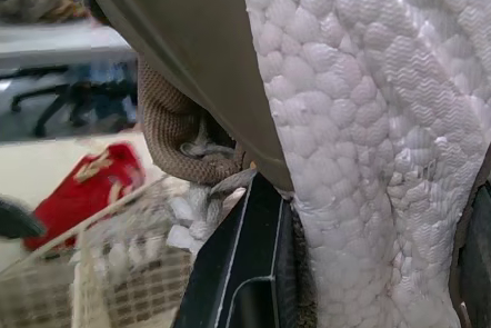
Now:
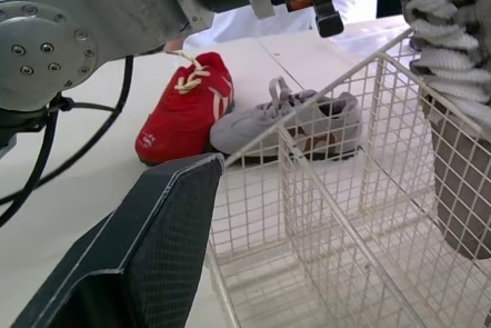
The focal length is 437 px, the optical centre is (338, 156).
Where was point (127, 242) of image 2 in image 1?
on the gripper
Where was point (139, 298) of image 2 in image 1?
on the gripper
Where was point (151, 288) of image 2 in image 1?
on the gripper
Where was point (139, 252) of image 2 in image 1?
on the gripper
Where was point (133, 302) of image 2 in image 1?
on the gripper
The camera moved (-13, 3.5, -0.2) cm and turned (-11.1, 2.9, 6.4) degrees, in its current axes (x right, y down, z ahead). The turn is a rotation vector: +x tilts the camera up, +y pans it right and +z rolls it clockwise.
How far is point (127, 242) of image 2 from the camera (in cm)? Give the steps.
Same point in image 1: it moves with the camera, so can't triangulate
Depth ≈ 6.2 cm
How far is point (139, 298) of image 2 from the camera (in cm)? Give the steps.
Same point in image 1: it moves with the camera, so can't triangulate
Depth ≈ 6.2 cm
